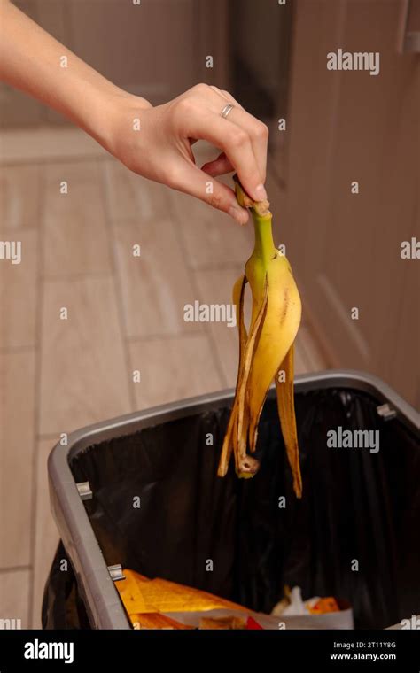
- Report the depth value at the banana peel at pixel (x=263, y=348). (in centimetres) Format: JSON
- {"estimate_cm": 73.7}
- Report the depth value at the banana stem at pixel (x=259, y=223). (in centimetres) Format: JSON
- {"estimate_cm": 70.3}
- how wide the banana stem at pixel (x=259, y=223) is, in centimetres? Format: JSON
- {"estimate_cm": 1.2}
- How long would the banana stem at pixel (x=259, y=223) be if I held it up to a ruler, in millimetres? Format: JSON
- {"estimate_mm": 57}
